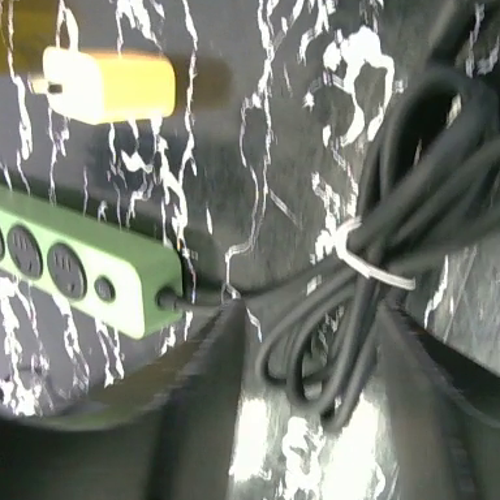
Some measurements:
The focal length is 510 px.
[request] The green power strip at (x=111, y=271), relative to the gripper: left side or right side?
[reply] left
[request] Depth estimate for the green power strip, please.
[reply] 27.3 cm
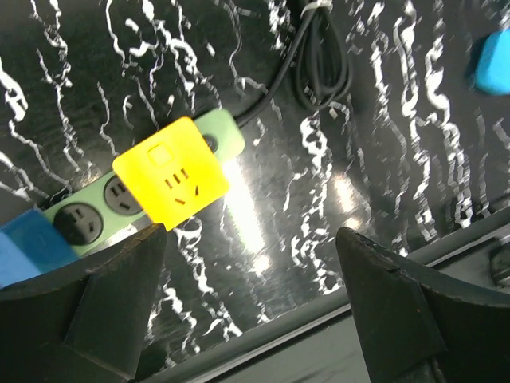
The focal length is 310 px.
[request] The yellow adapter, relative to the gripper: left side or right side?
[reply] left
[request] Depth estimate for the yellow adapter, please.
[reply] 20.7 cm
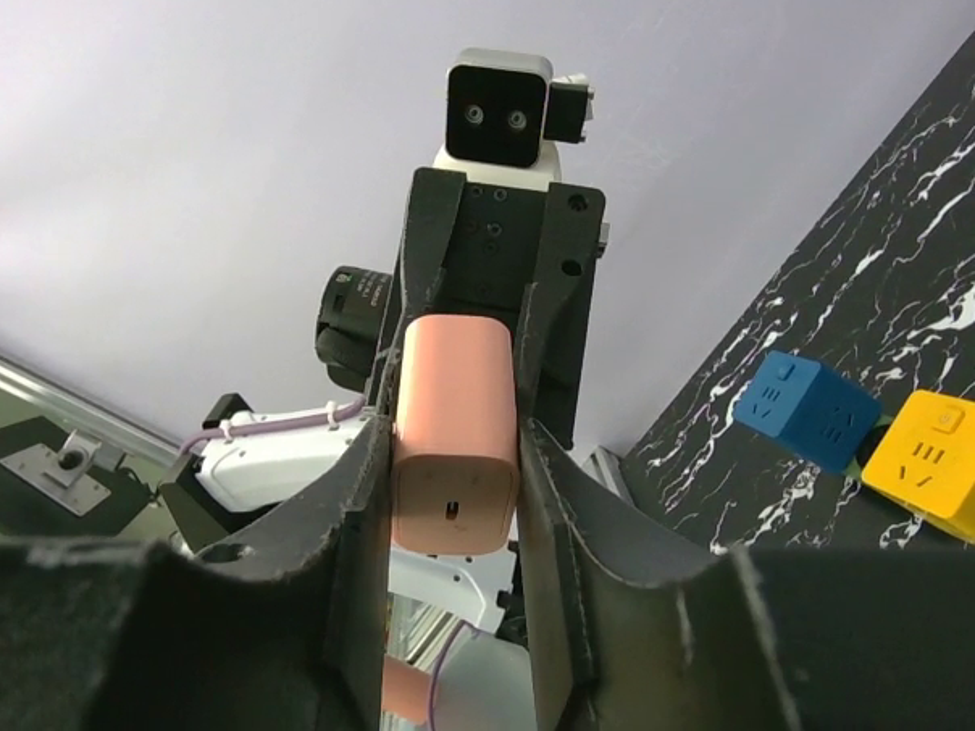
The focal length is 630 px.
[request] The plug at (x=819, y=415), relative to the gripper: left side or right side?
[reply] right
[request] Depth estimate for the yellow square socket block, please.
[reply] 31.5 cm
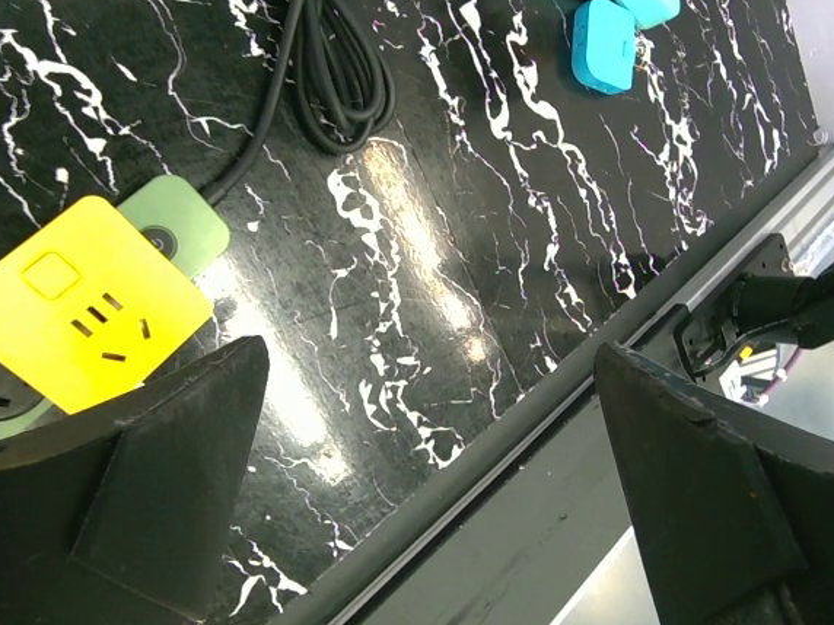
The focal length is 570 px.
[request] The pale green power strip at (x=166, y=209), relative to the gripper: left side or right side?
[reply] left
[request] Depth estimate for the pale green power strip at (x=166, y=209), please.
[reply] 26.0 cm
